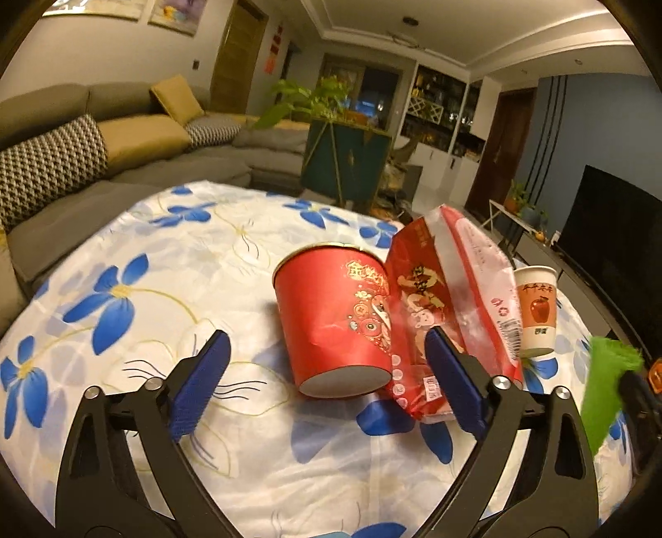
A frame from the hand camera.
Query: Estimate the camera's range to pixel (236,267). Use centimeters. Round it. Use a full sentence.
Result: The distance from the camera to pixel (236,267) is 20 centimeters.
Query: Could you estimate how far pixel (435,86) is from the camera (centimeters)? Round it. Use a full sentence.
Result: In this image, the depth of pixel (435,86) is roughly 342 centimeters.
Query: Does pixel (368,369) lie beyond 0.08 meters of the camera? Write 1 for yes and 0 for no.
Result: 1
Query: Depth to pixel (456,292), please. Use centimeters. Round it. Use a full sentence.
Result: The range from the camera to pixel (456,292) is 16 centimeters.
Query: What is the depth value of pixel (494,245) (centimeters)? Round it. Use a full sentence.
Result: Seen from the camera, pixel (494,245) lies at a depth of 16 centimeters.
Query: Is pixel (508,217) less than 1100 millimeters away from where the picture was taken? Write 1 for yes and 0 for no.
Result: 0
